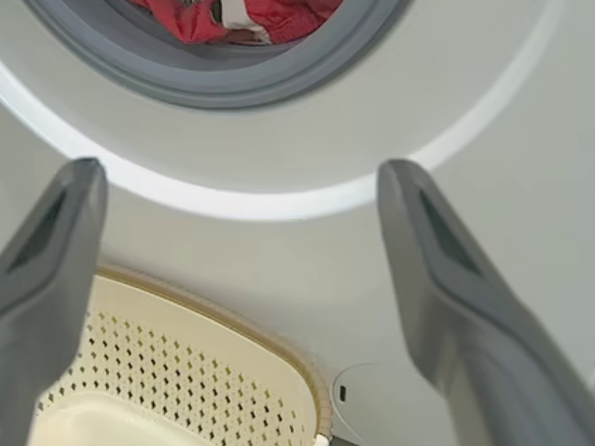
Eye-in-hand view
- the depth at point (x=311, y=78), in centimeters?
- 38.1 centimeters
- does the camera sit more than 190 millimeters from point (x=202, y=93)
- Yes
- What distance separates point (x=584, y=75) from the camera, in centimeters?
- 31.3 centimeters
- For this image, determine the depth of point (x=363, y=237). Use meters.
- 0.421 meters
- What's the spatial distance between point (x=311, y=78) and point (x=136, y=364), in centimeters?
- 29.2 centimeters
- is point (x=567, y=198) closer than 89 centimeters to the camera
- Yes
